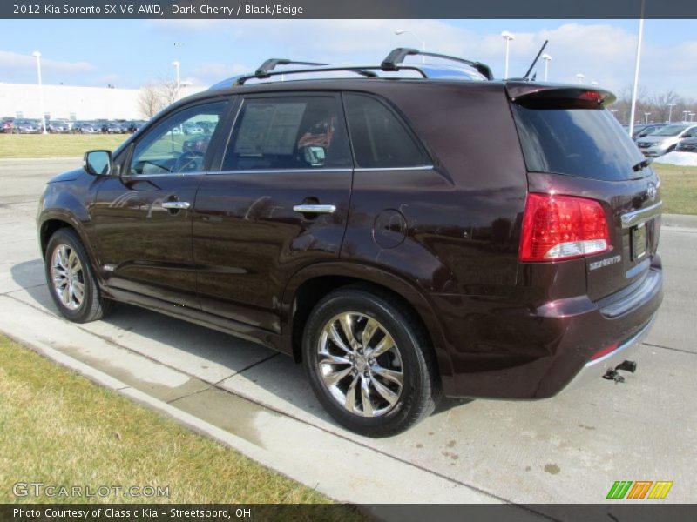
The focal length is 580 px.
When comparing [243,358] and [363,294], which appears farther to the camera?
[243,358]

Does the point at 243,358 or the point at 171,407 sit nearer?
the point at 171,407

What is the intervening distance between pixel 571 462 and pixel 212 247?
241cm

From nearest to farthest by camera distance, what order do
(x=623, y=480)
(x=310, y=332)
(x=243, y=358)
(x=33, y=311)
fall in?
(x=623, y=480), (x=310, y=332), (x=243, y=358), (x=33, y=311)

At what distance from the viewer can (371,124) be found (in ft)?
10.4

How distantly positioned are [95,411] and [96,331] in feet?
5.79

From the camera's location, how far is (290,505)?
2553mm

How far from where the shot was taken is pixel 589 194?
2.69 m

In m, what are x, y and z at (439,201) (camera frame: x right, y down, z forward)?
(0.43, -0.28, 2.78)

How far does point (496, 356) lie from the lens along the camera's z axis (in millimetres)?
2742

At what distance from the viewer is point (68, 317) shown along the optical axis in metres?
5.09

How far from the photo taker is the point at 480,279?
269cm

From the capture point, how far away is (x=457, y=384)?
2869 mm

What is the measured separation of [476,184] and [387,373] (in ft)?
3.59

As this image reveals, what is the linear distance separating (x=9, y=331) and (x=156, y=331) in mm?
1120

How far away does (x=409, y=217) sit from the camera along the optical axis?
2850 mm

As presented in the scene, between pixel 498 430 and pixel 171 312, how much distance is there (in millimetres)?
2403

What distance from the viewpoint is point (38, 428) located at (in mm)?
3107

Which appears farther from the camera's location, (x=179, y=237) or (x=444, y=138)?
(x=179, y=237)

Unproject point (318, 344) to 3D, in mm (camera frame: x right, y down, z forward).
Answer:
(-171, 473, 3326)

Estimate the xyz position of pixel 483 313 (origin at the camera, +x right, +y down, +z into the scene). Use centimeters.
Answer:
(63, 24, 271)

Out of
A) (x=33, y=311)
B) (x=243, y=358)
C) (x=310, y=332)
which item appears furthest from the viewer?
(x=33, y=311)

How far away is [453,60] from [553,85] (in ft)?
4.45
